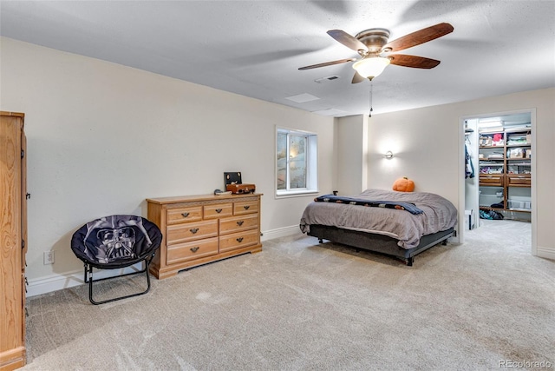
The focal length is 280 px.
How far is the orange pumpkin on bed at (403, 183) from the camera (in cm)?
510.9
